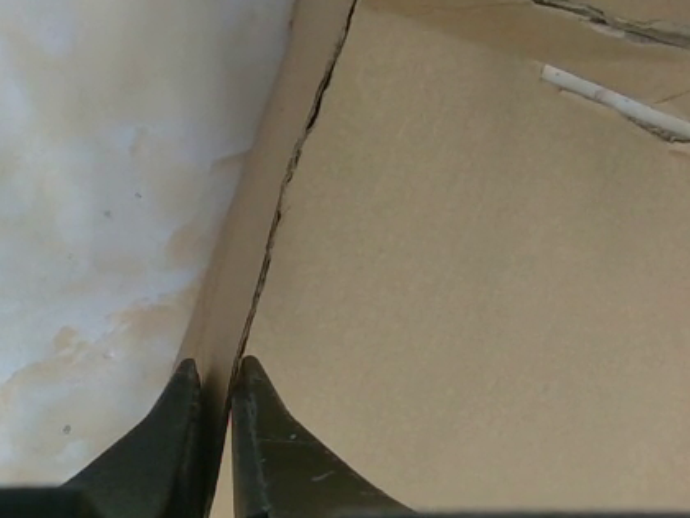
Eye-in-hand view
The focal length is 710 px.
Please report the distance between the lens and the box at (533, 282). 20.0 centimeters
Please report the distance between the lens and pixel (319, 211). 17.6 centimeters
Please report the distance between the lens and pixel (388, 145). 17.5 centimeters
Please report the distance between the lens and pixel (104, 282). 16.5 centimeters
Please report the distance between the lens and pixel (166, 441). 9.4 centimeters
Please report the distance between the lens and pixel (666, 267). 21.1 centimeters
